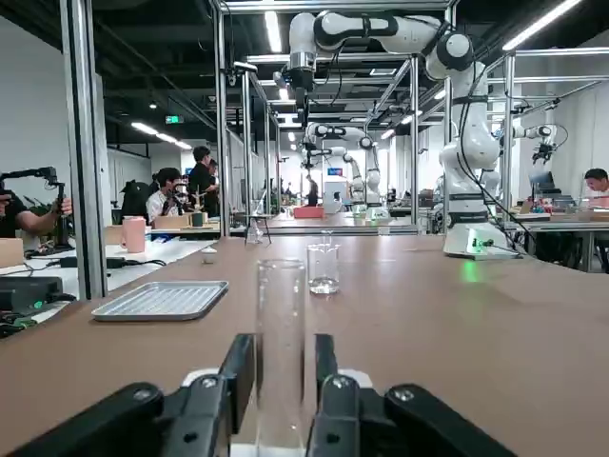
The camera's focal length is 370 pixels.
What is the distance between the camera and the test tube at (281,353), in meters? 0.133 m
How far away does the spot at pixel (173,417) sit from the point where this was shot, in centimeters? 8.9 cm
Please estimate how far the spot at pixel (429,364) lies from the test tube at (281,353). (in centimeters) 37.1 cm
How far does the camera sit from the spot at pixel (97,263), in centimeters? 75.0 cm
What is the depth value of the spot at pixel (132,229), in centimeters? 155.5 cm
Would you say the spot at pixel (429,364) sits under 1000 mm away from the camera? yes
